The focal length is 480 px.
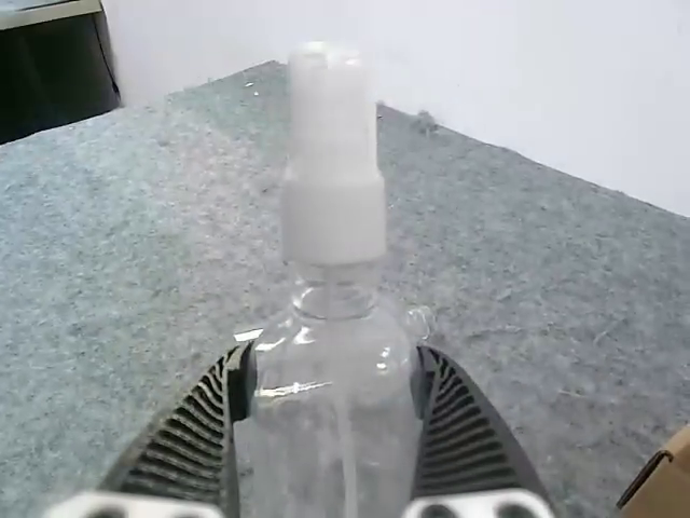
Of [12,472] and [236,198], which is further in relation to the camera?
[236,198]

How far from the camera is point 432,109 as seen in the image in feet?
2.049

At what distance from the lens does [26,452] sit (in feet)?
0.967

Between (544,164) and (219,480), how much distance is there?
21.67 inches

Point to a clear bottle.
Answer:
[323, 399]

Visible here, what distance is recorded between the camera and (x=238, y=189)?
49.4 cm

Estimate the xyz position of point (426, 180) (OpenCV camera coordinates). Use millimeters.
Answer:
(75, -83, 511)

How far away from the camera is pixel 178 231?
448 millimetres

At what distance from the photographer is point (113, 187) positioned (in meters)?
0.503

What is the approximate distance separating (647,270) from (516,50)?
0.265 metres

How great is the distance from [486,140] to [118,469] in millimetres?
578

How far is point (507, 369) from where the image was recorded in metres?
0.339

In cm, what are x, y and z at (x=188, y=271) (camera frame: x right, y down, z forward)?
(-14.0, 1.0, 40.9)

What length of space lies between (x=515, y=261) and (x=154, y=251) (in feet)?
1.028

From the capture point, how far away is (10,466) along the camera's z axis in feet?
0.946

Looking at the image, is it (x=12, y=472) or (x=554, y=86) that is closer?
(x=12, y=472)

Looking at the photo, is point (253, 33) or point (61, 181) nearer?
point (61, 181)

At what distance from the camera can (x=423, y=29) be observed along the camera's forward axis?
584mm
